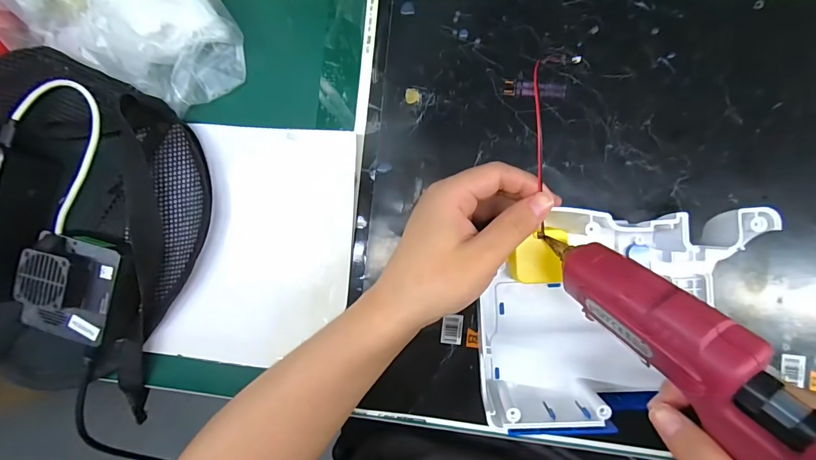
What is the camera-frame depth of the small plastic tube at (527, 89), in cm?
30.8
